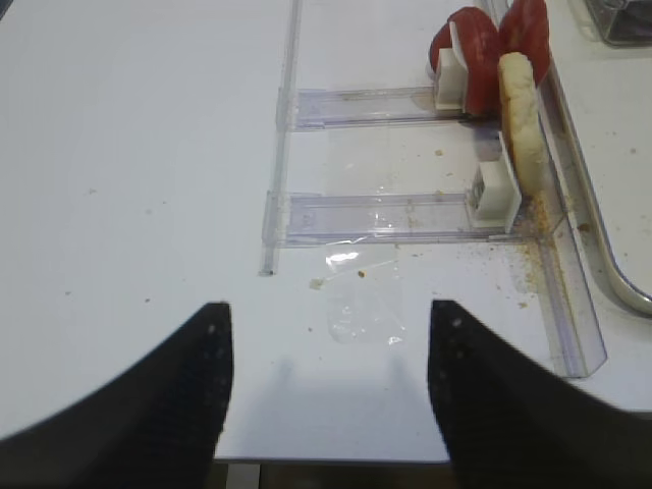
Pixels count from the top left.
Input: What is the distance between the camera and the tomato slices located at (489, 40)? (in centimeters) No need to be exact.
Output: 33 centimeters
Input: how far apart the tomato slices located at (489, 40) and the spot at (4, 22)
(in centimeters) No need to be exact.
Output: 46 centimeters
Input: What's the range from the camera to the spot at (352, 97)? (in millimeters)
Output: 391 millimeters
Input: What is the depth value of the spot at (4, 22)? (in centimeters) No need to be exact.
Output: 50 centimeters
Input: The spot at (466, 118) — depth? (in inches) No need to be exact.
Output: 15 inches
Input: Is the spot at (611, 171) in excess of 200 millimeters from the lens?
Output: Yep
